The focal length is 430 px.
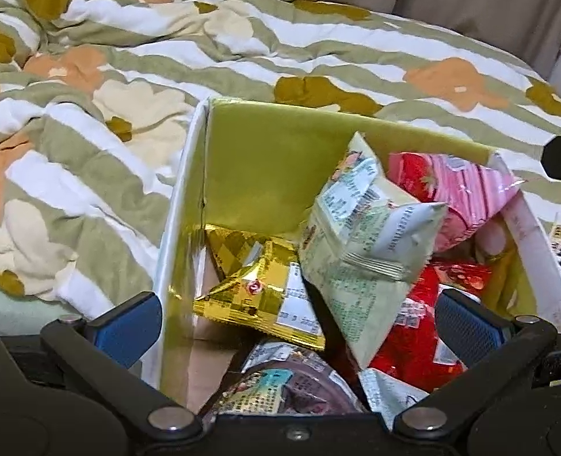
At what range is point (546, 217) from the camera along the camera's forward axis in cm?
72.5

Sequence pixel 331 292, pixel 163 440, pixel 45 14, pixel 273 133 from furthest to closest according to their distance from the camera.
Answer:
pixel 45 14, pixel 273 133, pixel 331 292, pixel 163 440

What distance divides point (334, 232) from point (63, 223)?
41.1 centimetres

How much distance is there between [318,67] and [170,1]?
16.77 inches

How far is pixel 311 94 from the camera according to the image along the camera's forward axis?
2.709ft

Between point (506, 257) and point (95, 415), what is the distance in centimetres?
30.7

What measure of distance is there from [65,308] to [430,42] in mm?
1027

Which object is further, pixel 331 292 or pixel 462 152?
pixel 462 152

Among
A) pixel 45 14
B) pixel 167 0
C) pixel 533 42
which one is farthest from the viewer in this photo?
pixel 533 42

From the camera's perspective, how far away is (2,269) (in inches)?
19.38

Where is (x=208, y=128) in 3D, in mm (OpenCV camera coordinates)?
(-51, -69, 293)

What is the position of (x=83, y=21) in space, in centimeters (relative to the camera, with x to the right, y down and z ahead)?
(-45.9, -45.7, 81.9)

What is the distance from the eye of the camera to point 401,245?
22.3 centimetres

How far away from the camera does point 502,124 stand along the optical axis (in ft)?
2.91

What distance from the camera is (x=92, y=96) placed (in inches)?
27.97

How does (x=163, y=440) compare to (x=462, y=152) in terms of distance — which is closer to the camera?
(x=163, y=440)

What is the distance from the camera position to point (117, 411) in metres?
0.07

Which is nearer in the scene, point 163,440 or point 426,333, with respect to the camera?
point 163,440

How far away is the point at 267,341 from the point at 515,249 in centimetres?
19.3

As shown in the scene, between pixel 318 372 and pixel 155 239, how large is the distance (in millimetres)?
379

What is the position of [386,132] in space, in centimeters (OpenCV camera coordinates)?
(7.9, -7.0, 30.4)

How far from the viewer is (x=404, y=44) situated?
0.99 metres

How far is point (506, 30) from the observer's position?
1.22 meters
